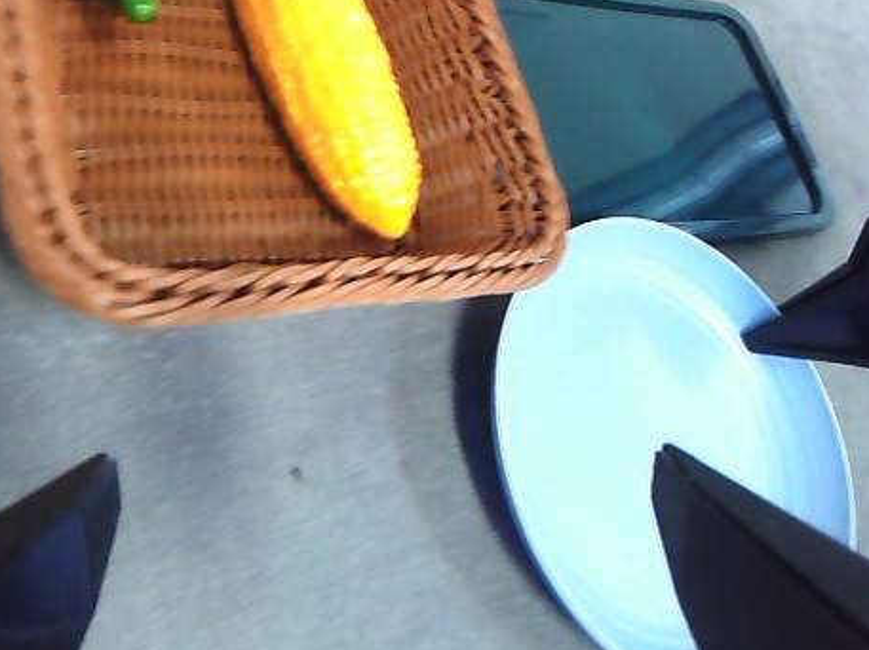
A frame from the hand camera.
Q: For the basket at 54,149, what's the left/right correction for the gripper? (in inches) Use signs: + is right.
A: -3.7
Q: how far is the basket at 54,149 off the gripper line vertically in the hand cam
(in inches) Use signs: + is down.
A: -0.7
